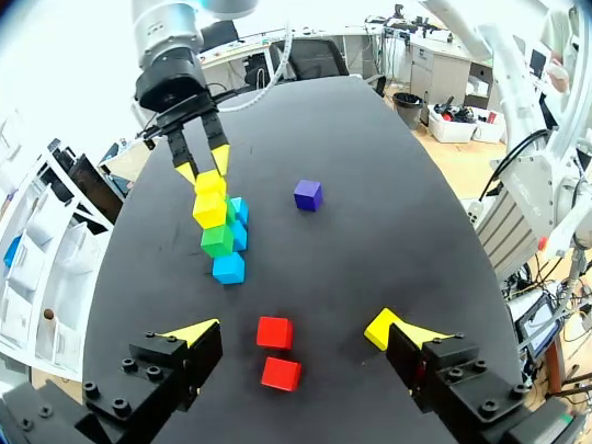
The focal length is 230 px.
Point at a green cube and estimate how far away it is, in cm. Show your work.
Position in the image: (218, 239)
Edges: (217, 227), (217, 257)
Span in pixels = 257 − 227 = 30 px
Actual span ≈ 3.6 cm
Depth = focal length × actual span ÷ span in pixels = 230 × 3.6 ÷ 30 = 27.6 cm
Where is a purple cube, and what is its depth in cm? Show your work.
Position in the image: (308, 191)
Edges: (308, 181), (308, 209)
Span in pixels = 209 − 181 = 28 px
Actual span ≈ 4.1 cm
Depth = focal length × actual span ÷ span in pixels = 230 × 4.1 ÷ 28 = 33.7 cm
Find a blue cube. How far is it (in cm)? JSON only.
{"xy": [228, 268], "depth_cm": 26.6}
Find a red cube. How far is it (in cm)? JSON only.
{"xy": [282, 374], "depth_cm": 19.2}
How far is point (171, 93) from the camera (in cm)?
18.7
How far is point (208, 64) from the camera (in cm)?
175.5
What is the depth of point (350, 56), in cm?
207.9
